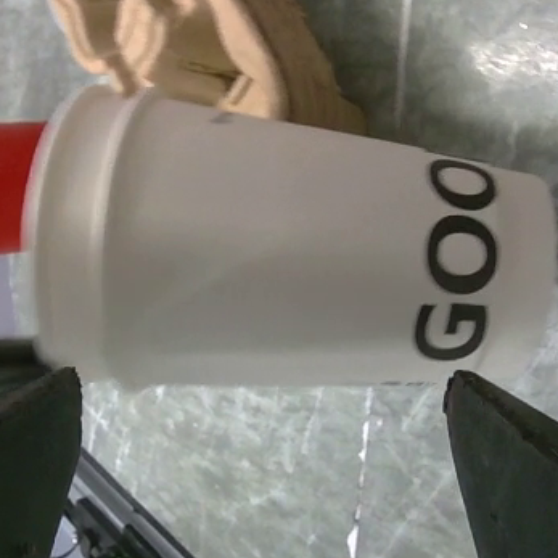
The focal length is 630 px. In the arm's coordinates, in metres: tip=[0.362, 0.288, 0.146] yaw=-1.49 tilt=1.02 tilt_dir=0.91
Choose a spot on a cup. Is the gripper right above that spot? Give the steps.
Cup: at (214, 248)
Going straight down, the gripper lands at: (314, 365)
Gap right in the image ≈ -0.011 m
Gap up in the image ≈ 0.031 m
Image right, in the arm's axes = (cos(yaw), sin(yaw)) = (cos(-1.49), sin(-1.49)) = (0.081, -0.997)
Image up, in the arm's axes = (-sin(yaw), cos(yaw)) = (0.997, 0.081)
Move = gap right × image right + gap up × image up = -0.011 × (0.081, -0.997) + 0.031 × (0.997, 0.081) = (0.030, 0.013) m
New position = tip + move = (0.362, 0.288) + (0.030, 0.013) = (0.392, 0.301) m
Length of the move = √(0.030² + 0.013²) = 0.033 m
Lined up (within 0.02 m)? 0.033 ≥ 0.02, so no
